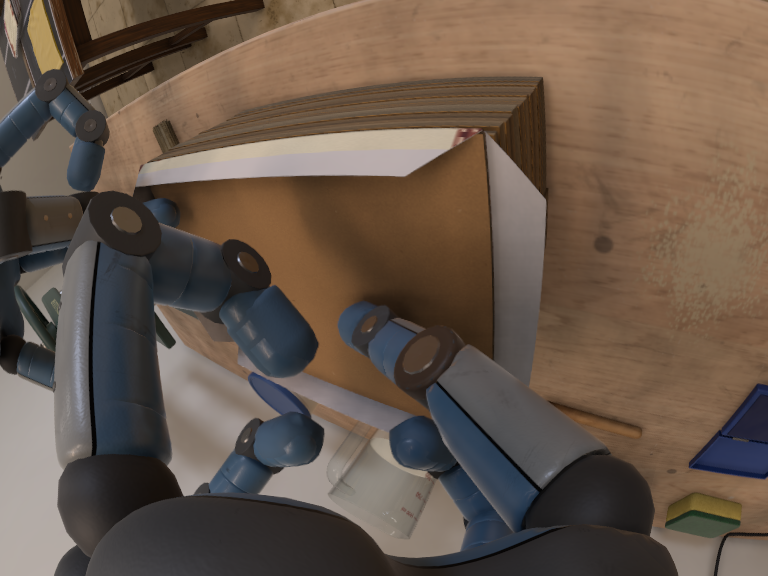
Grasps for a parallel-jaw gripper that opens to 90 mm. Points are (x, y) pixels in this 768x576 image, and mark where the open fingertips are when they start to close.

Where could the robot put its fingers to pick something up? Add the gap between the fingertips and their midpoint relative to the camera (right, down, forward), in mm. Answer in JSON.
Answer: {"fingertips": [[218, 131], [241, 190]], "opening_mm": 30, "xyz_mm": [-68, -56, 149]}

